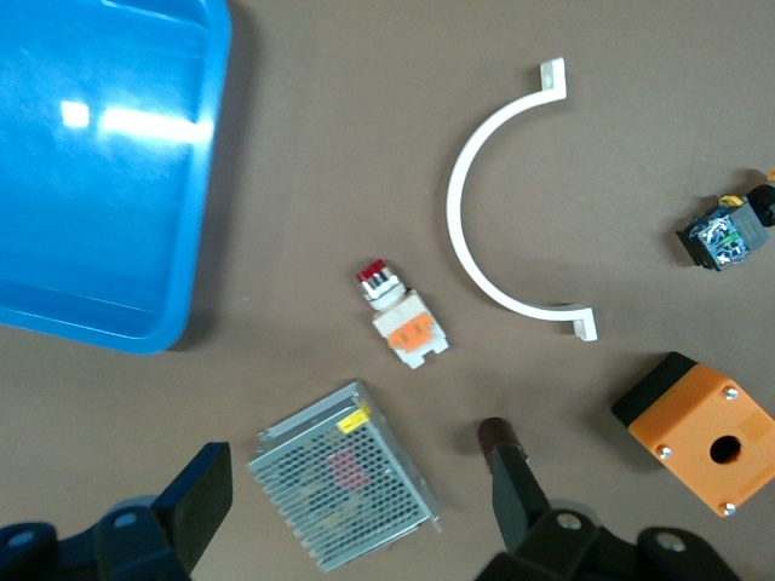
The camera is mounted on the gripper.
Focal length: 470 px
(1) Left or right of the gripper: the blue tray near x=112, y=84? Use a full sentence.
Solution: To reach the blue tray near x=112, y=84, the hand has to go left.
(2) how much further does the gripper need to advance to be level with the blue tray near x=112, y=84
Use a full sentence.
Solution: Along the gripper's pointing direction, the blue tray near x=112, y=84 lies ahead of the fingertips by 18.9 cm.
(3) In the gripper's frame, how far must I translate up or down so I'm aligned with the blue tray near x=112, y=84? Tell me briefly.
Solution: You'd move 19.9 cm up.
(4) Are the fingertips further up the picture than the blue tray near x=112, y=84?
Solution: No.
